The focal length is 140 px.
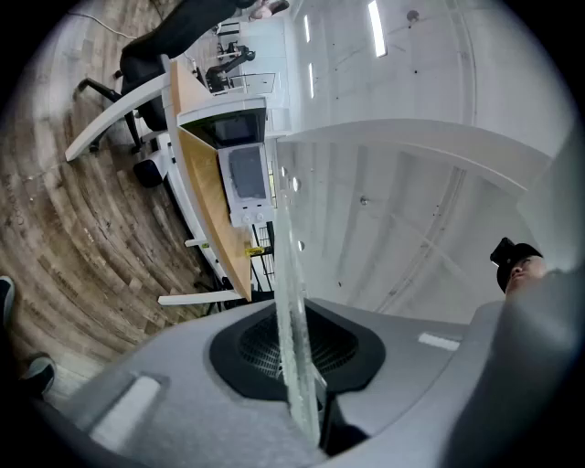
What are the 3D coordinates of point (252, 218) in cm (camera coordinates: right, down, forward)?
(-22.5, -7.0, 75.8)

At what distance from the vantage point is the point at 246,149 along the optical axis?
63.2 centimetres

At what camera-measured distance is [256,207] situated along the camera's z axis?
2.503 ft

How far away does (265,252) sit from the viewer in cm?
112.4

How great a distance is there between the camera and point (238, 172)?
68.0 centimetres

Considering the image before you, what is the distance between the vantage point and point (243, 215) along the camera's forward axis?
74.0 cm

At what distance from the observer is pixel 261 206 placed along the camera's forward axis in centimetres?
77.0

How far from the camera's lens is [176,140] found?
31.9 centimetres

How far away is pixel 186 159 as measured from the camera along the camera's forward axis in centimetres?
35.8

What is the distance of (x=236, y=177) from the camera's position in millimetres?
690

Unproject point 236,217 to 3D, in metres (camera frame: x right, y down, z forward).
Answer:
(-0.315, -0.080, 0.736)
